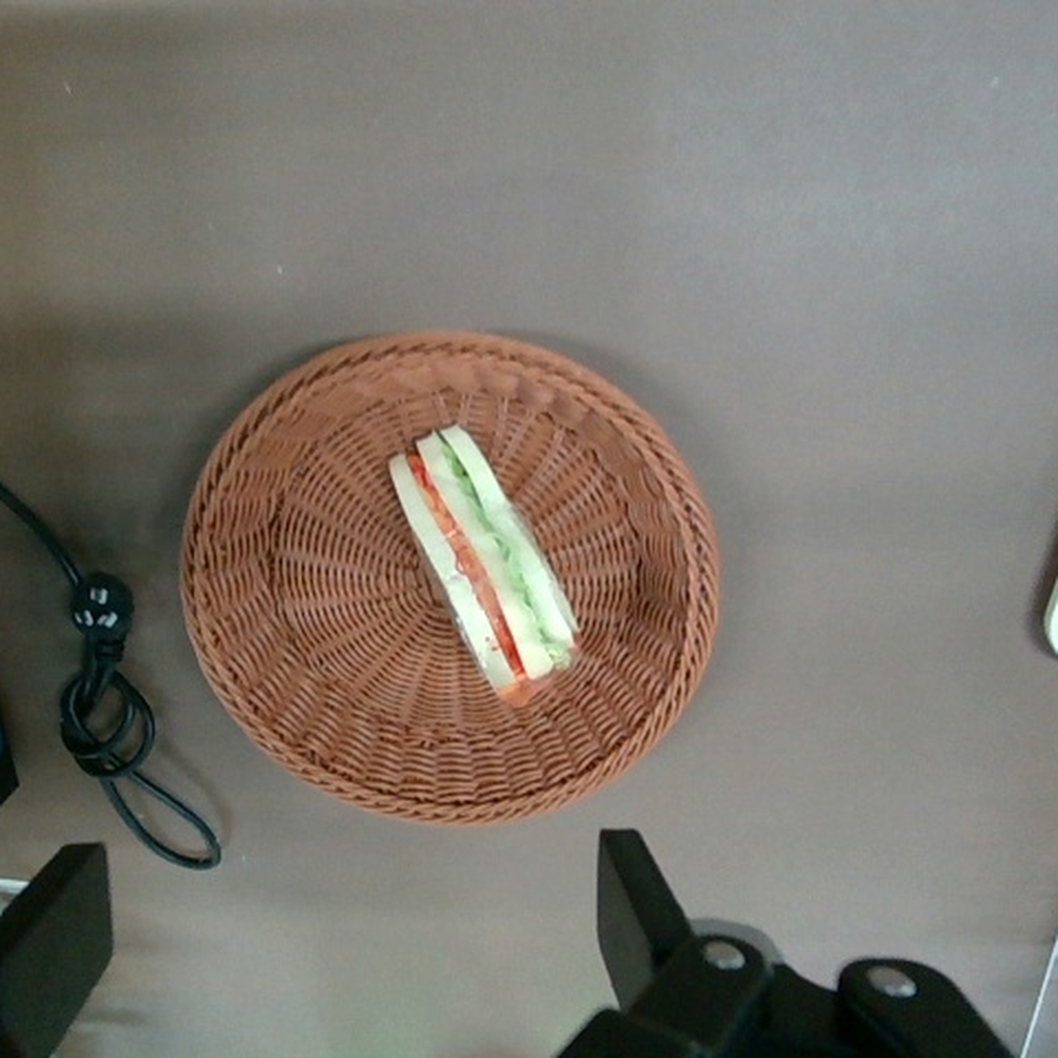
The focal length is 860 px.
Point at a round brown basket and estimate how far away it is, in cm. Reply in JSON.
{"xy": [276, 638], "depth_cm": 51.8}
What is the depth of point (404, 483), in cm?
45.4
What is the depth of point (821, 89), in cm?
42.0
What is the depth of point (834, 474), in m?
0.488
